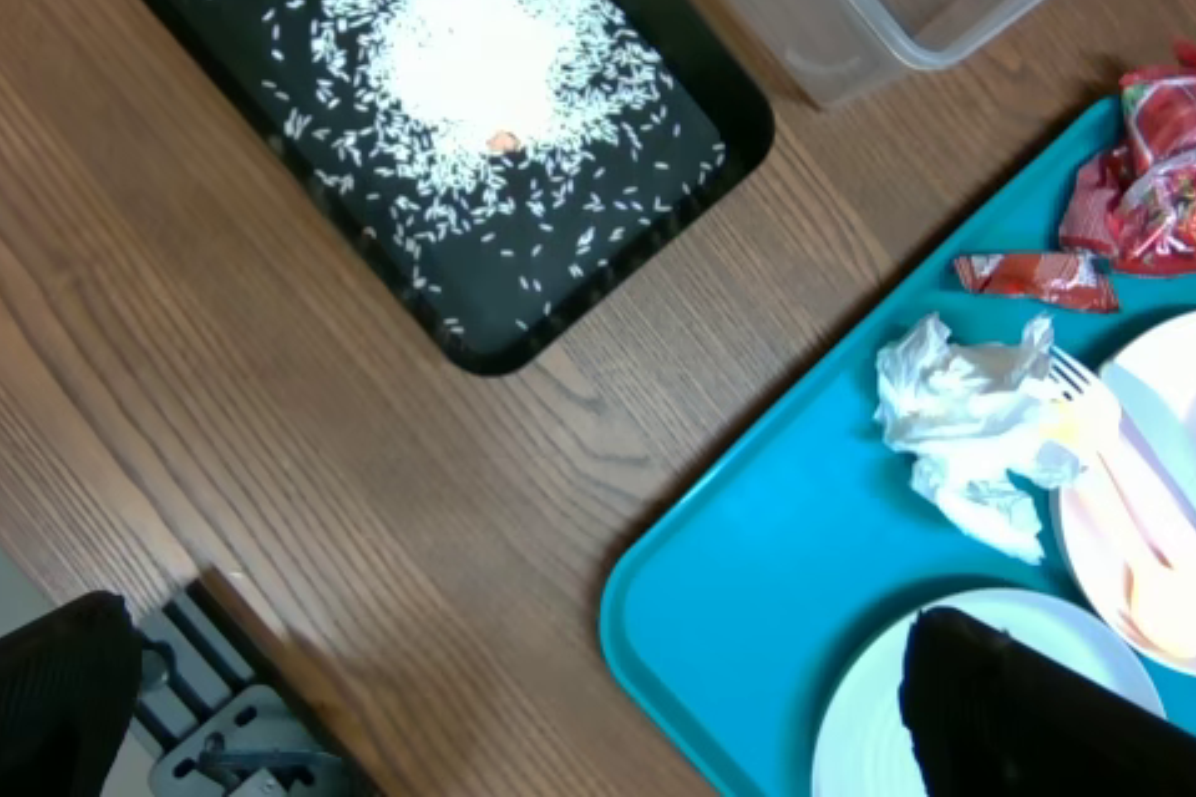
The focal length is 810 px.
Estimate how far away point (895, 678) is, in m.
0.40
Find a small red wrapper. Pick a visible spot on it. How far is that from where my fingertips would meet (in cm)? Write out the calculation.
Where the fingertips would meet: pixel (515, 637), depth: about 9.5 cm
Small red wrapper: pixel (1055, 277), depth: about 39.2 cm
Forward = object depth - fingertip depth = 39.2 - 9.5 = 29.7 cm
Right of the fingertips: about 26.0 cm
Down from the fingertips: about -7.0 cm
Total distance = sqrt(forward^2 + right^2 + down^2) = sqrt(29.7^2 + 26.0^2 + (-7.0)^2) = 40.1 cm
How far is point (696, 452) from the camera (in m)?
0.40
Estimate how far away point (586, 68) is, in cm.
39.6
